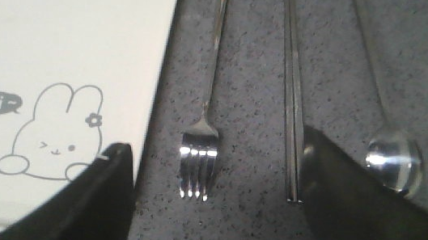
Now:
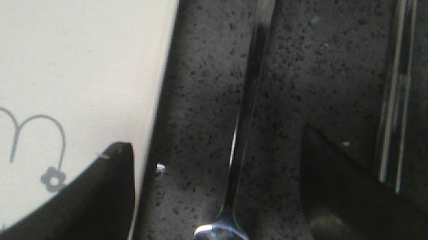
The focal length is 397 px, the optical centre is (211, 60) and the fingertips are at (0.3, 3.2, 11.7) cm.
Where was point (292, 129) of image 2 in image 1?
[239, 84]
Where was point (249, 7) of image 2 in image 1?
[209, 29]
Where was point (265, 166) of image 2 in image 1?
[225, 105]
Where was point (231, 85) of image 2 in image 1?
[202, 65]
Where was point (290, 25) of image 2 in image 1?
[232, 35]
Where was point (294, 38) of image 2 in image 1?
[235, 41]
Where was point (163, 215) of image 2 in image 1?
[163, 137]
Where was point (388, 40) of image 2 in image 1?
[284, 39]
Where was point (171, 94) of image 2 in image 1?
[167, 71]
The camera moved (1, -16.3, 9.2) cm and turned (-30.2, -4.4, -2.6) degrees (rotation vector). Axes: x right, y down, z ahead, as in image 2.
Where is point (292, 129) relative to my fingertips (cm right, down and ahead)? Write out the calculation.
Match in image 1: (239, 84)
Lens distortion: small
Corrected for the turn = (239, 84) rotated by (30.2, 4.4, 2.6) degrees = (280, -139)
Shift in y = -139 - 129 = -268 px
Pixels from centre = -139 - 60 = -199 px
Depth = (focal length * move down - pixels from centre * move ahead) / shift = (397 * (-16.3) - (-199) * 9.2) / (-268) = (-6471.1 - (-1830.8)) / (-268) = -4640.3 / (-268) = 17.3 cm
Right of the camera = (x - centre x) * depth / focal length = (292 - 211) * 17.3 / 397 = 3.5 cm
Down from the camera = (y - centre y) * depth / focal length = (129 - 60) * 17.3 / 397 = 3.0 cm
From the fingertips = (right, down, depth) - fingertips = (3.5, 3.0, 17.3) - (0.3, 3.2, 11.7) = (3.2, -0.2, 5.6) cm
Would closing now pinch that exact spot? no
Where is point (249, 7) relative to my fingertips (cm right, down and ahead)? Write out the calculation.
Match in image 1: (209, 29)
Lens distortion: small
Corrected for the turn = (209, 29) rotated by (30.2, 4.4, 2.6) degrees = (250, -214)
Shift in y = -214 - 7 = -221 px
Pixels from centre = -214 - 60 = -274 px
Depth = (focal length * move down - pixels from centre * move ahead) / shift = (397 * (-16.3) - (-274) * 9.2) / (-221) = (-6471.1 - (-2520.8)) / (-221) = -3950.3 / (-221) = 17.9 cm
Right of the camera = (x - centre x) * depth / focal length = (249 - 211) * 17.9 / 397 = 1.7 cm
Down from the camera = (y - centre y) * depth / focal length = (7 - 60) * 17.9 / 397 = -2.4 cm
From the fingertips = (right, down, depth) - fingertips = (1.7, -2.4, 17.9) - (0.3, 3.2, 11.7) = (1.4, -5.6, 6.2) cm
Would closing now pinch that exact spot? no
